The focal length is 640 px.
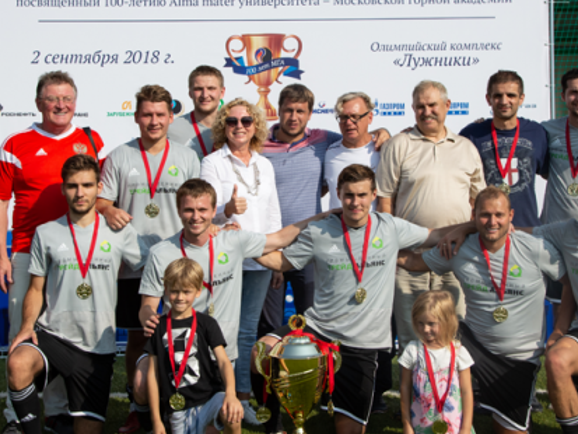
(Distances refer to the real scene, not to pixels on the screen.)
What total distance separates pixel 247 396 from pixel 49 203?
5.34 feet

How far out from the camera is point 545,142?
13.7 feet

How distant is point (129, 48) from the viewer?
21.8 ft

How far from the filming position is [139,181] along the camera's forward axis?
377 cm

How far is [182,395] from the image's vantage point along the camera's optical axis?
311 cm

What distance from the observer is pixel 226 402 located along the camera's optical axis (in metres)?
2.98

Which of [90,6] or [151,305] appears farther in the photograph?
[90,6]

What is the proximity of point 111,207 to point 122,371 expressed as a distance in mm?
2186

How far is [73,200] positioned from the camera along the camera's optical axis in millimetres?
3486

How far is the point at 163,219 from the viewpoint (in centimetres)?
377

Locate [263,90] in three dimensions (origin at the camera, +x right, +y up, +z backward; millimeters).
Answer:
(-263, 1328, -6719)

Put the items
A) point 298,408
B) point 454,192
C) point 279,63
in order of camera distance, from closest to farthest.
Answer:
1. point 298,408
2. point 454,192
3. point 279,63

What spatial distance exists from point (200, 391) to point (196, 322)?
1.10ft

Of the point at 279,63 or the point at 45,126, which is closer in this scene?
the point at 45,126

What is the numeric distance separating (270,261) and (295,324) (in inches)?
18.0

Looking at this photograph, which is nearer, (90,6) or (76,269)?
(76,269)

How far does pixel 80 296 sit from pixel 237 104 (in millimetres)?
1435

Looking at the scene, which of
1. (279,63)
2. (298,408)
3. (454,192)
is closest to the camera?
(298,408)

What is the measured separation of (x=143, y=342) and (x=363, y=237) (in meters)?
1.50

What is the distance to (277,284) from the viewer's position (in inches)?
163

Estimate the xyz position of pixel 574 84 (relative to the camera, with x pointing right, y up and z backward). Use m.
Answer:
(1.85, 0.86, -4.12)

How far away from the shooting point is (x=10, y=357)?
3.29m

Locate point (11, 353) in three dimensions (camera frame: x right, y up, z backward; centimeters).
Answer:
(-143, -70, -331)
